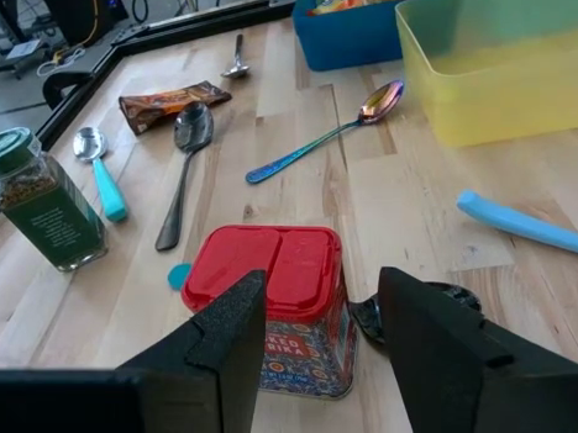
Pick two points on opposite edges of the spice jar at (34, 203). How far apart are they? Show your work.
Physical size ≈ 4.8 cm
Edges: (12, 221), (68, 177)
Apparent size = √((68 - 12)² + (221 - 177)²) = 71 px
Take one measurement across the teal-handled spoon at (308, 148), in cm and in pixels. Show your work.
Physical size ≈ 16.2 cm
Edges: (256, 183), (403, 88)
Apparent size = √((403 - 256)² + (183 - 88)²) = 175 px
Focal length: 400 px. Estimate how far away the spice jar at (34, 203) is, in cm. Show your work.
Distance from the camera = focal length · physical size / apparent size = 400 · 4.8 / 71 = 27.0 cm
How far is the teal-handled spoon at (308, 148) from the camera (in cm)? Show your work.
Distance from the camera = focal length · physical size / apparent size = 400 · 16.2 / 175 = 37.0 cm
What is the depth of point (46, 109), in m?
3.152
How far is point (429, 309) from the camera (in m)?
0.079
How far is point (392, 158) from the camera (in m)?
0.333
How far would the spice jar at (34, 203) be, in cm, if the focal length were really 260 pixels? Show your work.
Distance from the camera = focal length · physical size / apparent size = 260 · 4.8 / 71 = 17.6 cm
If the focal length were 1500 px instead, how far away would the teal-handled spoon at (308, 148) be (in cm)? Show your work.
Distance from the camera = focal length · physical size / apparent size = 1500 · 16.2 / 175 = 138.9 cm
